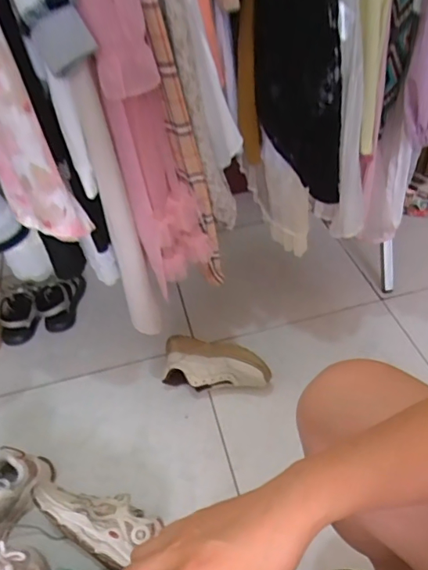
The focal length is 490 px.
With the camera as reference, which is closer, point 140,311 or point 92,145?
point 92,145

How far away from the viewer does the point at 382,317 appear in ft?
3.858

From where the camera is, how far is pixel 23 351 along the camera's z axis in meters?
1.257

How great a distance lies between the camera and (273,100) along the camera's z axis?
2.586 feet

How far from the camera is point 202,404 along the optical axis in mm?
1034

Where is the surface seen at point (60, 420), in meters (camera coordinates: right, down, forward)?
(-0.324, 0.297, 1.056)

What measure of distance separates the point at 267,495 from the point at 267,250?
94.7 cm

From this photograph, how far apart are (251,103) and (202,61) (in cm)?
8.7

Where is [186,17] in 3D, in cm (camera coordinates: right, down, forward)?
(-2.8, -33.8, 75.1)

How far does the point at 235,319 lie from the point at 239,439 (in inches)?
13.16

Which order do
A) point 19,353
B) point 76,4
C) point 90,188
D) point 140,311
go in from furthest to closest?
point 19,353 → point 140,311 → point 90,188 → point 76,4

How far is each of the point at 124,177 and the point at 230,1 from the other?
272 mm

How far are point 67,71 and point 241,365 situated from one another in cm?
56.2

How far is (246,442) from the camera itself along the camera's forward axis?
0.949 metres

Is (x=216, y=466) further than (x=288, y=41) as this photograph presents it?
Yes

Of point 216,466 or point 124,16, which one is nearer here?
point 124,16

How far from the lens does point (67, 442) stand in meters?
1.000

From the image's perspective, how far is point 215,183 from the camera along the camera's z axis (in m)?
0.891

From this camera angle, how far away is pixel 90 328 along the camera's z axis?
4.000ft

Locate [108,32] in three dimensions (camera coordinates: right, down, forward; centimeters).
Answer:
(-12.3, -29.9, 71.5)

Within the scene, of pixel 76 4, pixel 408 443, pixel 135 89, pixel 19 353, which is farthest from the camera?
pixel 19 353

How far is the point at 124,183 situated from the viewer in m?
0.829

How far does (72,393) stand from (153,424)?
214 mm
